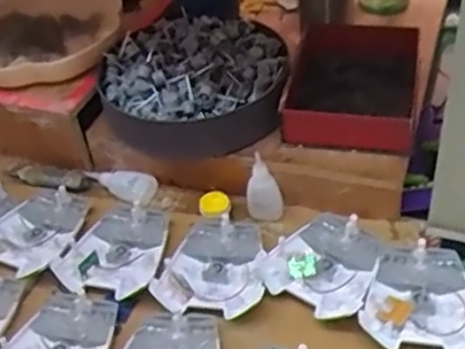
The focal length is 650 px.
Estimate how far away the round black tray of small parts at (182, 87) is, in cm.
72.9
